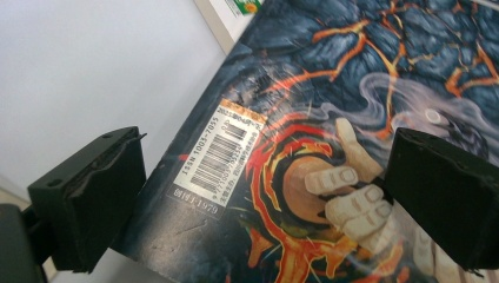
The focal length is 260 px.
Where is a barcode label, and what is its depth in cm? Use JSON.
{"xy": [212, 169], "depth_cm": 8.7}
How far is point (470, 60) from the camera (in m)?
0.136
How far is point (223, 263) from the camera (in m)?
0.075
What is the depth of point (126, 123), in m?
0.123
